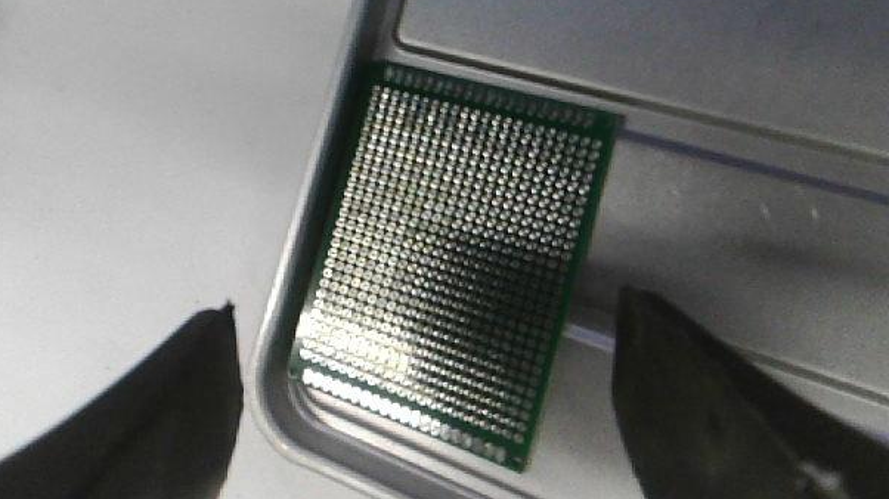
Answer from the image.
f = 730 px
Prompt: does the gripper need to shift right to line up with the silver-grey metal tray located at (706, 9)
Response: yes

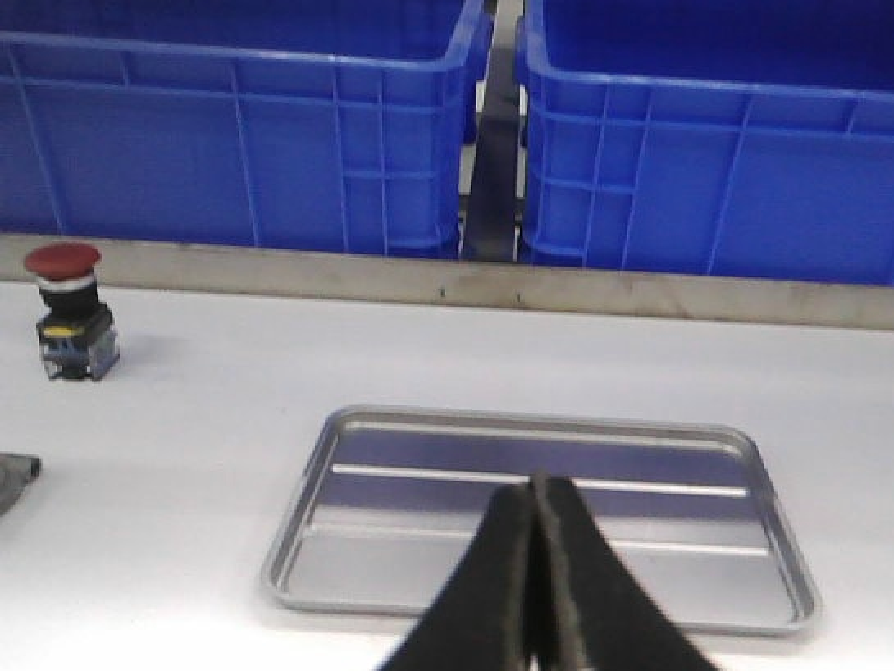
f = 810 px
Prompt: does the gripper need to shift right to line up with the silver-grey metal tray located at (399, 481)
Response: no

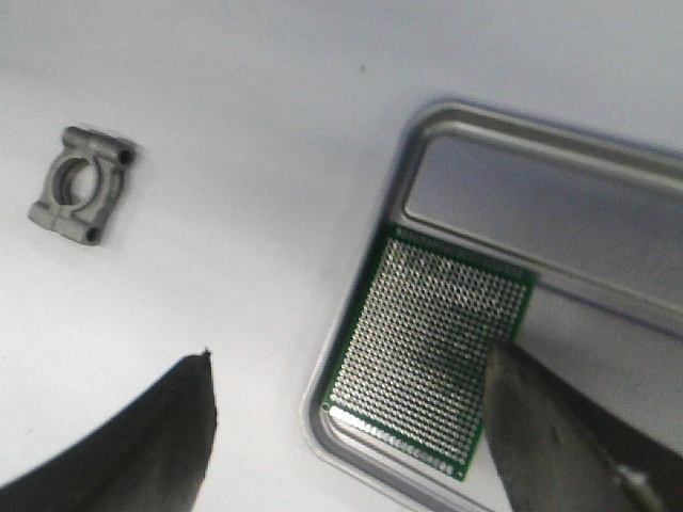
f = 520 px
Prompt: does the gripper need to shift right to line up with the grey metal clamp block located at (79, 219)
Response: no

